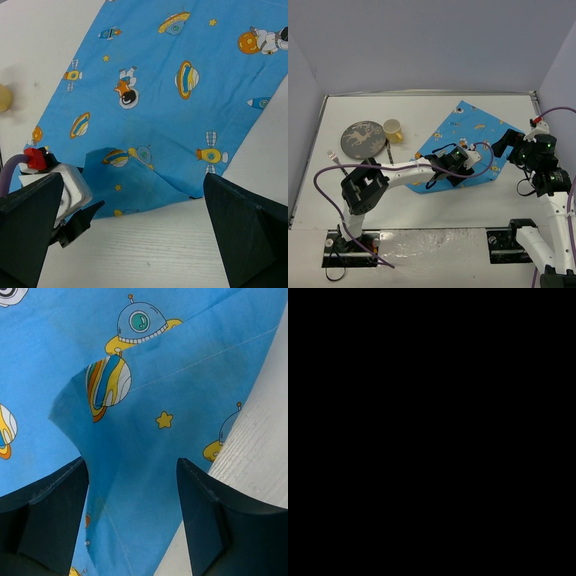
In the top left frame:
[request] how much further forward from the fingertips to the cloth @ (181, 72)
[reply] Around 25.2 centimeters
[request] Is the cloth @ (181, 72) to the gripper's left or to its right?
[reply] Right
